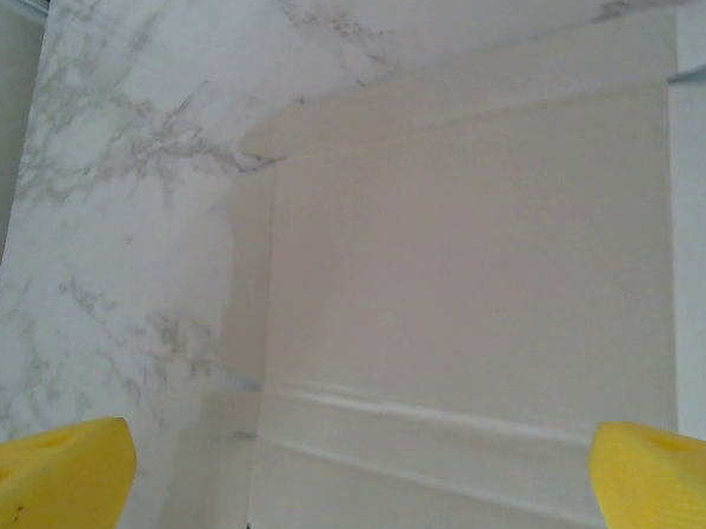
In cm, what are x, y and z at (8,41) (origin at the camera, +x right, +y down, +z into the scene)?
(-39.7, -25.8, 53.5)

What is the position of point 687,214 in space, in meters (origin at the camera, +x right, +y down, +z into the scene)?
(0.115, -0.017, 0.156)

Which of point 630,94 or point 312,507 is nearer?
point 630,94

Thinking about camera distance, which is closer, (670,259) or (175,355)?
(670,259)

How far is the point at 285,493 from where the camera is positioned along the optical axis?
0.240 m

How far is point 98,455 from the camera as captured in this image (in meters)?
0.083

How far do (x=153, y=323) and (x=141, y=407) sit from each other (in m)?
0.058

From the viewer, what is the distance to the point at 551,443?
17.2 centimetres

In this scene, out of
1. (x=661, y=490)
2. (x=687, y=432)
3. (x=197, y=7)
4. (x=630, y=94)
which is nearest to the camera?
(x=661, y=490)

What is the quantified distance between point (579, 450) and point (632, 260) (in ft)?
0.235

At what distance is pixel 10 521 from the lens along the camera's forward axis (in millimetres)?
64

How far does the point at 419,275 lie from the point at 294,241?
79 mm

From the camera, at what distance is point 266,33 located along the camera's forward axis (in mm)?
293

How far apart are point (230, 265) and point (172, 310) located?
0.204 feet

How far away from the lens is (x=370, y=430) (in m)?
0.216

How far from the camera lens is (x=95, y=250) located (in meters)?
0.381

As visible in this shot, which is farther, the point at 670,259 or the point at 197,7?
the point at 197,7

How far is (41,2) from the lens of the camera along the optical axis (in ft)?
1.777

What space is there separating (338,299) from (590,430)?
0.124m

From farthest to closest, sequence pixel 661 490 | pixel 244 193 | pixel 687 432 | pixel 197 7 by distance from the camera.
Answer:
pixel 197 7 > pixel 244 193 > pixel 687 432 > pixel 661 490

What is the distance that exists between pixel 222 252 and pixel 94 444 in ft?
0.705

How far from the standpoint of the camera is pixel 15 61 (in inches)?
21.28

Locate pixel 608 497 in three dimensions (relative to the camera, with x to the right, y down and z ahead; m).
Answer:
(0.049, 0.044, 0.087)
